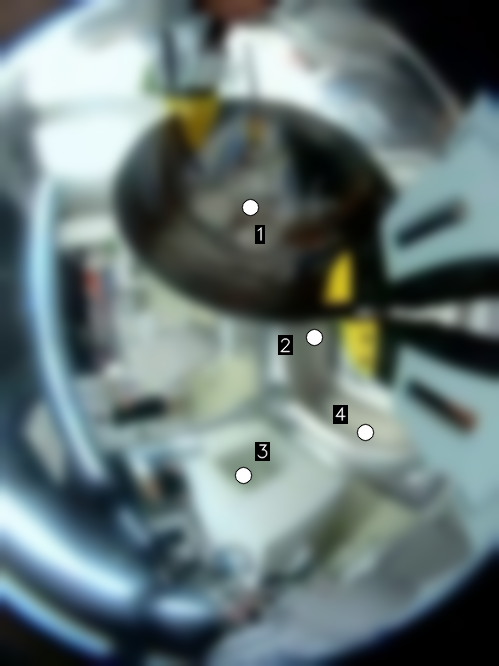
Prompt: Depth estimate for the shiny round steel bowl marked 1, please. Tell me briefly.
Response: Maybe 139 mm.

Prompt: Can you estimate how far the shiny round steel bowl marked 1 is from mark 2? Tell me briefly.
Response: That's roughly 349 mm.

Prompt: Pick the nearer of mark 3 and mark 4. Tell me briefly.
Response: Mark 4, it seems.

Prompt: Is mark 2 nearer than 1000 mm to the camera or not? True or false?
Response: true

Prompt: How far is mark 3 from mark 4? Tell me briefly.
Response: Around 1254 mm, point to point.

